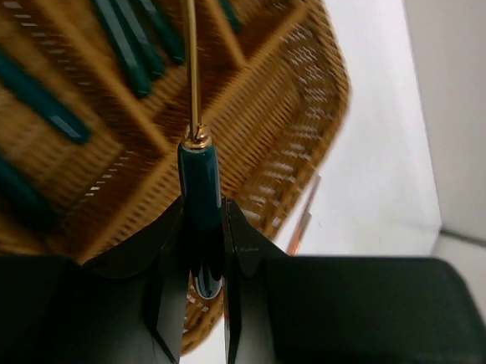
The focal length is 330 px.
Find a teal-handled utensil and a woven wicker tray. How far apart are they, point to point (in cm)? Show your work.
Teal-handled utensil: at (7, 70), depth ≈ 17.6 cm
Woven wicker tray: at (274, 85), depth ≈ 33.3 cm
Offset across the image ≈ 17.4 cm
Depth offset = 33.3 - 17.6 = 15.7 cm
Distance = √(offset across the image² + depth offset²) = √(17.4² + 15.7²) = 23.4 cm
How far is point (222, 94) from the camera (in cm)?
22.1
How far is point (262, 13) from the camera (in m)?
0.286
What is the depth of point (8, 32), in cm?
17.9
